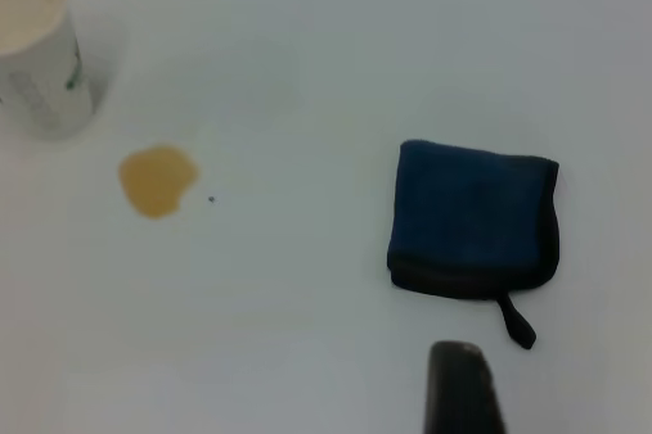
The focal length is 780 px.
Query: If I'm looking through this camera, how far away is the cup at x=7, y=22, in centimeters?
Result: Roughly 56.7 cm from the viewpoint.
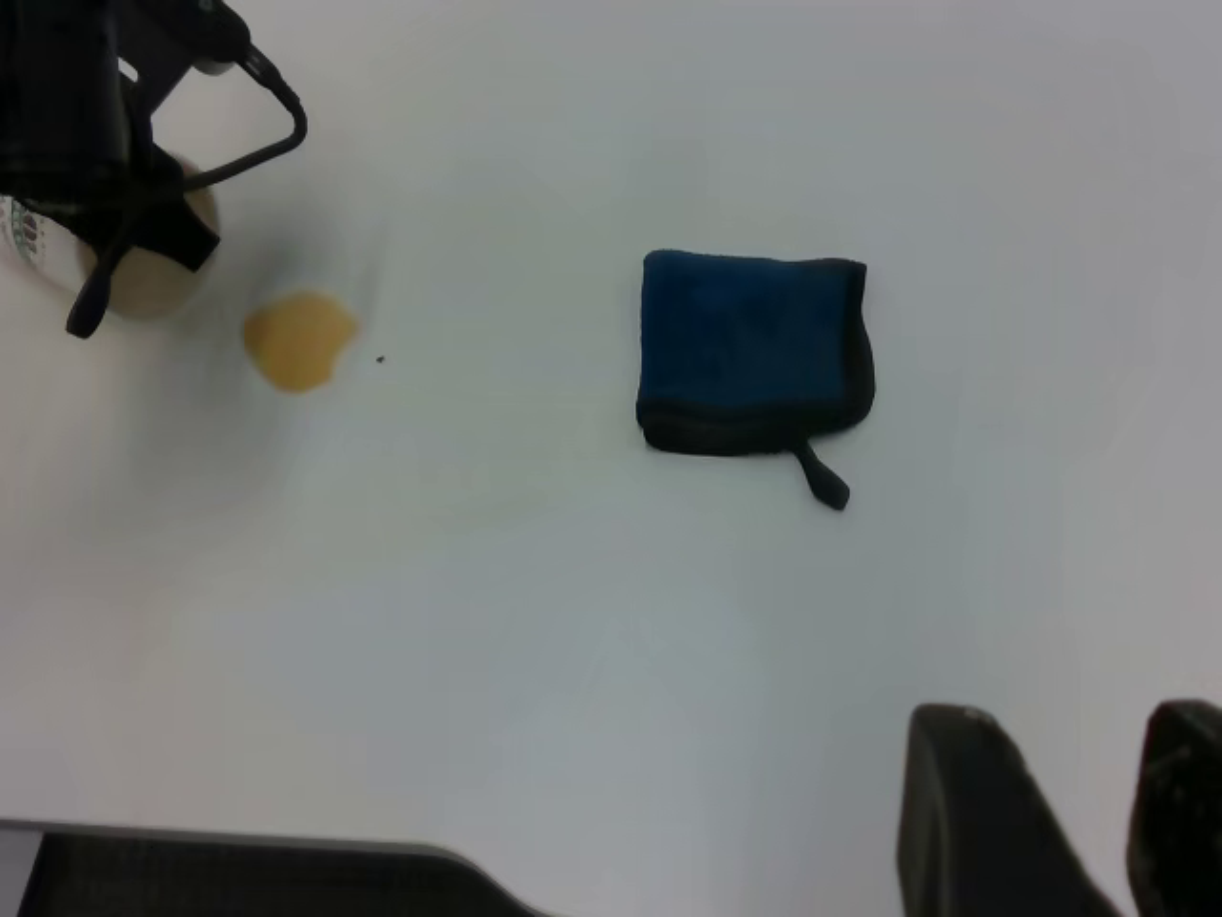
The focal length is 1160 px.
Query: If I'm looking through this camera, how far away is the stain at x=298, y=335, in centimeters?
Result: Roughly 61.6 cm from the viewpoint.
